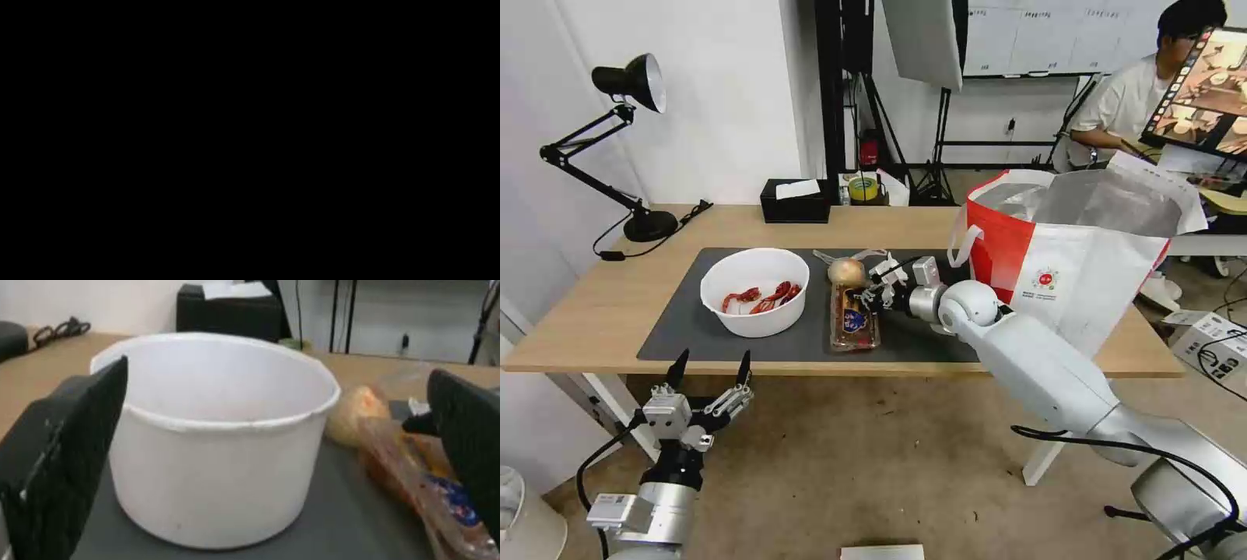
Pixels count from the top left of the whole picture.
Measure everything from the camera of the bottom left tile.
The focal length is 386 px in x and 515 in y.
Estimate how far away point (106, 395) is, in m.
0.108
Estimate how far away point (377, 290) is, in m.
2.894
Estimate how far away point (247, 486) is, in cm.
27.5
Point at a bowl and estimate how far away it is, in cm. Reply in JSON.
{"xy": [214, 446], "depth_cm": 25.6}
